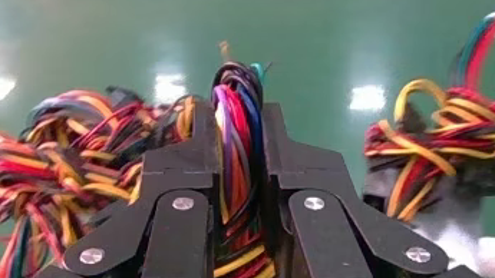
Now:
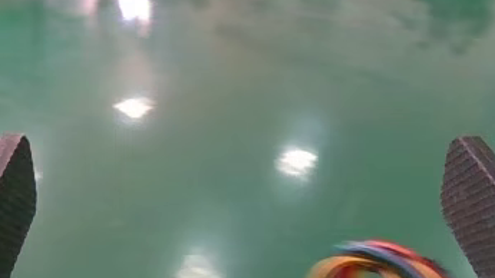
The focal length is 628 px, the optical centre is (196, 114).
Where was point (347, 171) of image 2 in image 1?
hidden
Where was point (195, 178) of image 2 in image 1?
hidden
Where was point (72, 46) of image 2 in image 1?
out of view
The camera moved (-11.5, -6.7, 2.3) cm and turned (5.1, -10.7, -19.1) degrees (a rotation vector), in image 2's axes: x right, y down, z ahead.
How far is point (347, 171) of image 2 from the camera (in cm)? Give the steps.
In image 1: hidden, so can't triangulate
Depth: about 223.1 cm
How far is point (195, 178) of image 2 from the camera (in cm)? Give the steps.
In image 1: hidden, so can't triangulate
Depth: about 214.0 cm
